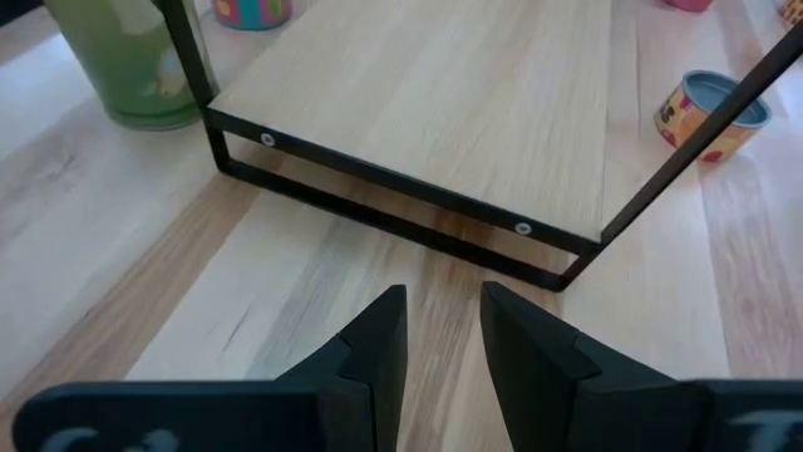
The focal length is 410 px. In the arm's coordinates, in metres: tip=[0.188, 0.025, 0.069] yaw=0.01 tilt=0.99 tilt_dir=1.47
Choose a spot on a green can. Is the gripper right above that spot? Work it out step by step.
Green can: pixel (113, 29)
Going straight down, the gripper lands at: (398, 389)
Gap right in the image ≈ -0.154 m
Gap up in the image ≈ 0.152 m
Image right, in the arm's axes = (cos(yaw), sin(yaw)) = (cos(0.01), sin(0.01)) = (1.000, 0.010)
Image up, in the arm's axes = (-sin(yaw), cos(yaw)) = (-0.010, 1.000)
Move = gap right * image right + gap up * image up = -0.154 * (1.000, 0.010) + 0.152 * (-0.010, 1.000) = (-0.156, 0.150) m
New position = tip + move = (0.188, 0.025) + (-0.156, 0.150) = (0.032, 0.175) m
Length of the move = sqrt((-0.156)^2 + 0.150^2) = 0.216 m
Lined up (within 0.02 m)? 0.216 >= 0.02, so no
